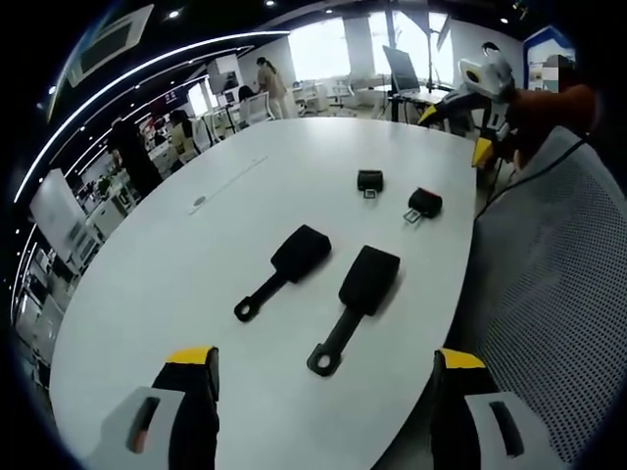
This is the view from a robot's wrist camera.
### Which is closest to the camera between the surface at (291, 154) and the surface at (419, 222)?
The surface at (419, 222).

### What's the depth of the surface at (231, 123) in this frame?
About 204.0 centimetres.

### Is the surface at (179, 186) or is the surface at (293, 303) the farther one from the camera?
The surface at (179, 186).

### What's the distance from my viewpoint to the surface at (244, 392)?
About 18.0 centimetres.

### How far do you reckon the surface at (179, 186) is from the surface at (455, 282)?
About 80.4 centimetres.

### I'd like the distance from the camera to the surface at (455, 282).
About 23.1 centimetres.

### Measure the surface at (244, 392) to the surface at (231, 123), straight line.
About 273.5 centimetres.

